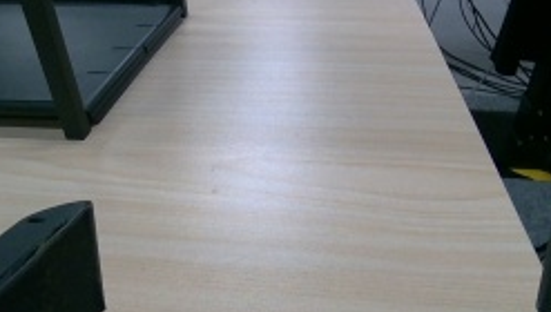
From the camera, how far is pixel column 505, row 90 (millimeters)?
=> The camera is 1594 millimeters from pixel column 505, row 90.
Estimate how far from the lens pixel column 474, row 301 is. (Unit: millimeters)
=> Looks like 161 millimeters.
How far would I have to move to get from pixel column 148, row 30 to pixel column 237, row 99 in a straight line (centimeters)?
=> Just about 11.7 centimeters.
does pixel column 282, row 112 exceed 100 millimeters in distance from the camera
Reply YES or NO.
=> YES
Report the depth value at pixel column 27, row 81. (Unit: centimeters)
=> It's 29.0 centimeters away.
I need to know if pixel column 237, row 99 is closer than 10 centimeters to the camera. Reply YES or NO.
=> NO
